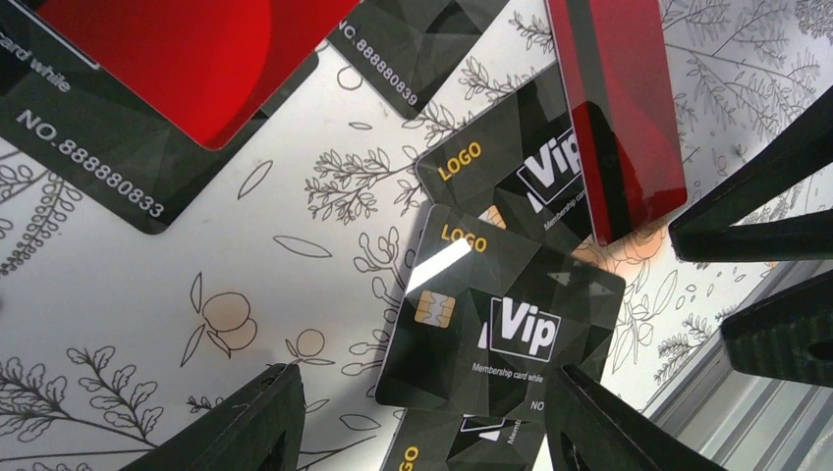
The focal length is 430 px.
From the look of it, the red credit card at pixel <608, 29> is 14 centimeters from the camera.
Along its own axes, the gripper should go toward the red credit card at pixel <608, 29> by 6 centimeters right and 7 centimeters up.
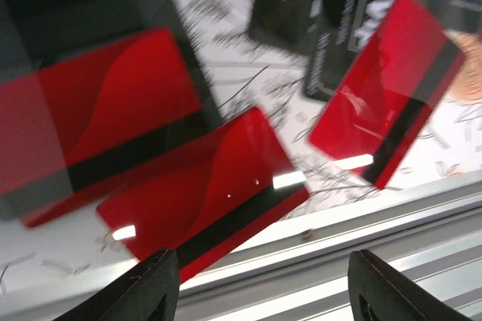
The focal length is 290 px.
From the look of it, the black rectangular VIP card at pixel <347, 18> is 13 centimeters from the camera.
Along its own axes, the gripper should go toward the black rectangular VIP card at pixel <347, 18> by 4 centimeters right and 7 centimeters up.
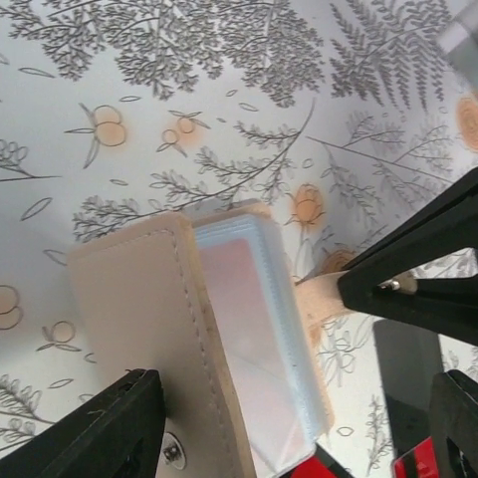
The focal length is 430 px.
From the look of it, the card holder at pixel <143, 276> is 11 centimeters from the camera.
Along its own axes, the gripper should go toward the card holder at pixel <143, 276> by 4 centimeters left and 2 centimeters up.
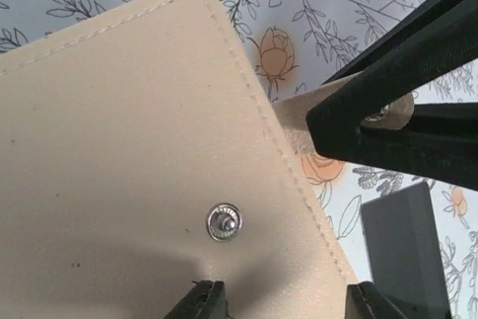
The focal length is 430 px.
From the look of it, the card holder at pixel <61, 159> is 8 centimeters from the camera.
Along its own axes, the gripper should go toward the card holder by 5 centimeters left and 3 centimeters up.
